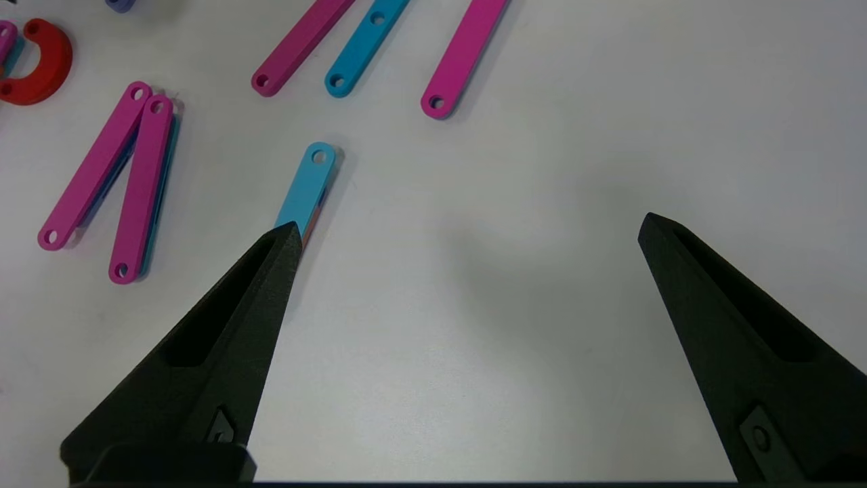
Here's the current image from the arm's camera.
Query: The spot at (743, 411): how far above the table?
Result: It's 6.6 in up.
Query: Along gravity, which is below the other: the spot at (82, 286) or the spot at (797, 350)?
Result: The spot at (82, 286) is lower.
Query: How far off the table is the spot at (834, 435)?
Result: Its height is 7.3 in.
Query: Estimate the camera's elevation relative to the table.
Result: The camera is at 10.2 in.
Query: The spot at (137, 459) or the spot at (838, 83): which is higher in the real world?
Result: The spot at (137, 459) is higher.
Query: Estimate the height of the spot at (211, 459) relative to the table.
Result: Its height is 7.9 in.
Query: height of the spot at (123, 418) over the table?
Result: Its height is 7.7 in.
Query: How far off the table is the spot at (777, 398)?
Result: It's 7.0 in up.
